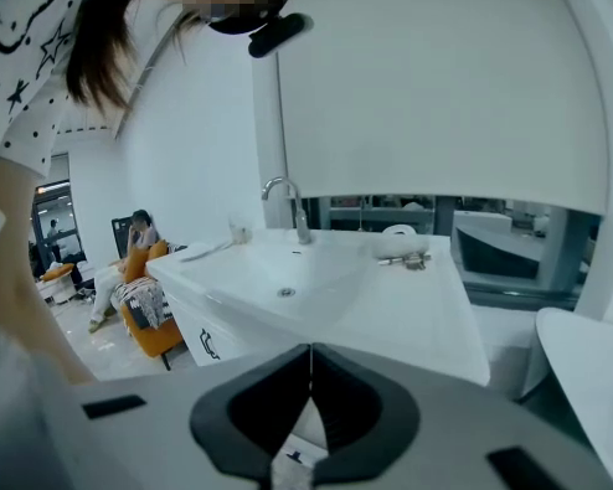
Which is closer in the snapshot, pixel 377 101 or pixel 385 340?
pixel 385 340

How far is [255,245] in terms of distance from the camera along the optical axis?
829 millimetres

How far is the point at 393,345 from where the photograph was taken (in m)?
0.209

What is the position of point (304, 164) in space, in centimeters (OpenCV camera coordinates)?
(-1.1, -39.9, 88.5)

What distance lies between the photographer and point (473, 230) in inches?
45.22

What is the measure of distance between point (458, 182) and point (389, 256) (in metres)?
0.439

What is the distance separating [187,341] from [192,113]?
1.358 m

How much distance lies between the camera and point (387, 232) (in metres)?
0.520

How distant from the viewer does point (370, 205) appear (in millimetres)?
1359

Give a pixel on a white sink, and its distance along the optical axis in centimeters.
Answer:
[286, 283], 55.9 centimeters

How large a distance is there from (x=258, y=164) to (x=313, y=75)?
51.3cm

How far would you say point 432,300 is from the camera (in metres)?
0.294

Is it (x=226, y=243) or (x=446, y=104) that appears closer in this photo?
(x=446, y=104)

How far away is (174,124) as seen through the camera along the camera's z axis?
1.146m

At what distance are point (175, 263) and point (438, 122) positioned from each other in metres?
1.145

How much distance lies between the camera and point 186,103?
1.004 metres

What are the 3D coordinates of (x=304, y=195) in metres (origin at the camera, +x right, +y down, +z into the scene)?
(-0.010, -0.253, 0.937)

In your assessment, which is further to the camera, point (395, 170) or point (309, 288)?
point (395, 170)
